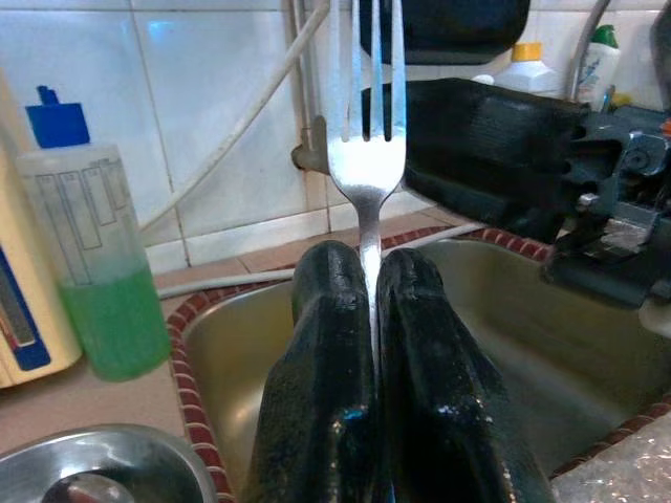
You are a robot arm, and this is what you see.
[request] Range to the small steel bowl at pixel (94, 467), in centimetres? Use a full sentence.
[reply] The distance from the camera to the small steel bowl at pixel (94, 467) is 23.2 cm.
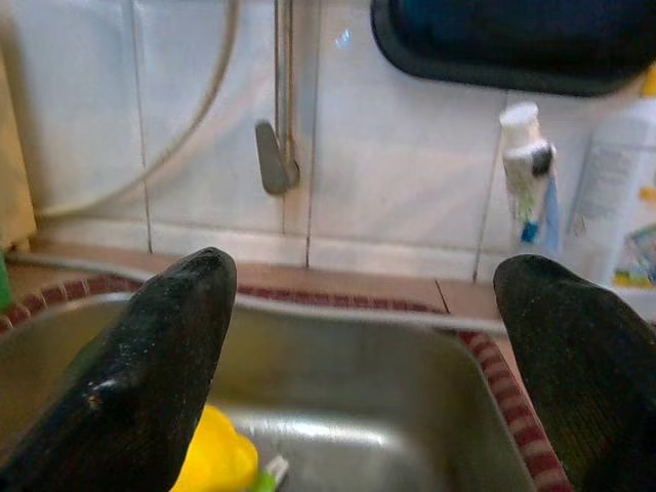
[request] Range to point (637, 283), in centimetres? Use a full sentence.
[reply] The distance from the camera to point (637, 283) is 38.2 cm.
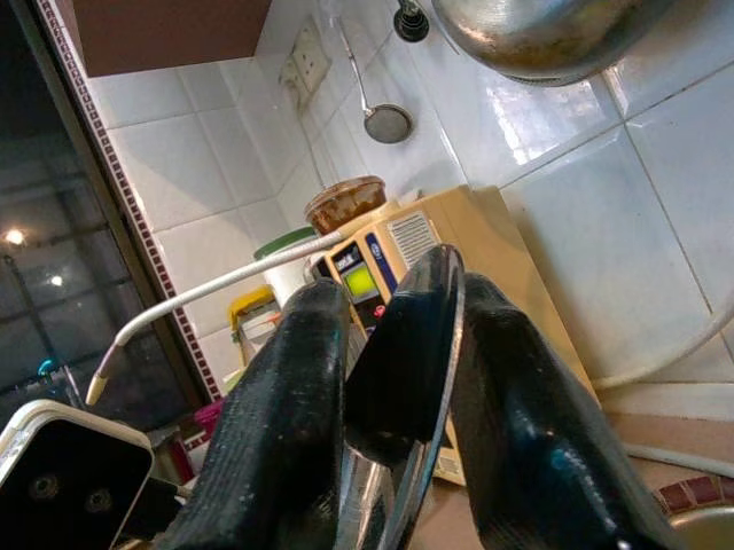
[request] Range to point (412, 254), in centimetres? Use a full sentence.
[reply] The distance from the camera to point (412, 254) is 40.3 cm.
